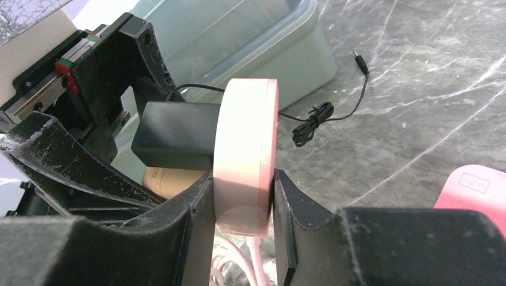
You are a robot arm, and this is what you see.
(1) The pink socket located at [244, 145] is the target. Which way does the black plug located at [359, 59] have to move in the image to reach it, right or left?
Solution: left
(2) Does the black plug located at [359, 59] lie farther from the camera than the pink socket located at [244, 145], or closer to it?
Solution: farther
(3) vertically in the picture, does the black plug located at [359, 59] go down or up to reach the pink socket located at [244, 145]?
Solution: down
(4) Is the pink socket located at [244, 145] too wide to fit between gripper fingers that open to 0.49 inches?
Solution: yes
